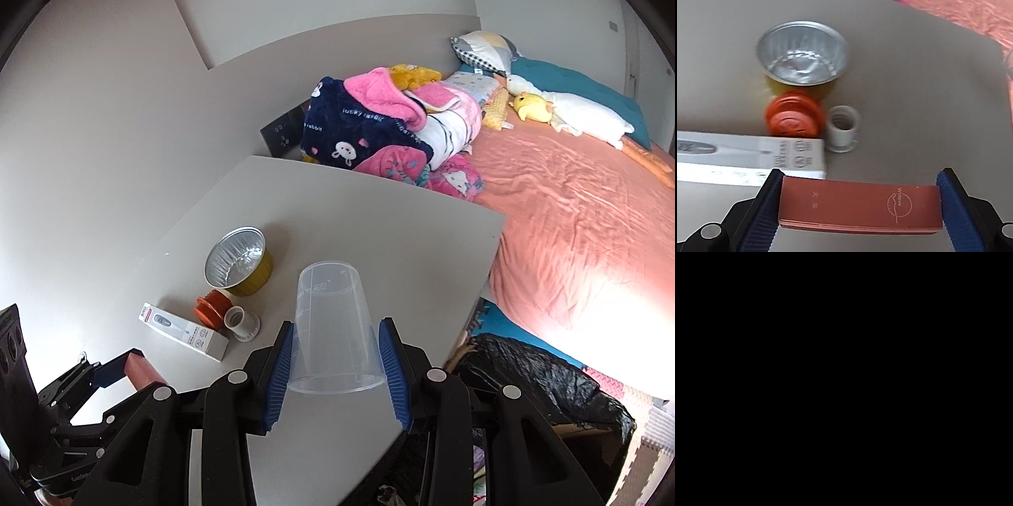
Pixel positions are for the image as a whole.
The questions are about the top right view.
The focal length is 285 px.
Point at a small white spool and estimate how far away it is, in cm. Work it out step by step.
Location: (844, 127)
Edge pixels: (839, 153), (844, 105)
Span in the image = sqrt((844 - 839)^2 + (153 - 105)^2) = 48 px
Actual span: about 3.7 cm
Distance = focal length * actual span / span in the image = 285 * 3.7 / 48 = 22.0 cm
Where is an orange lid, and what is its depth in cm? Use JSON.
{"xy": [794, 115], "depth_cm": 19.1}
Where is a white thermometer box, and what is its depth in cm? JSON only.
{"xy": [720, 156], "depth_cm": 17.0}
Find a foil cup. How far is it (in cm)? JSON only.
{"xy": [802, 57], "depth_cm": 27.7}
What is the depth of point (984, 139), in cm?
26.6
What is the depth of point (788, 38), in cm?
26.2
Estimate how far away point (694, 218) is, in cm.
16.3
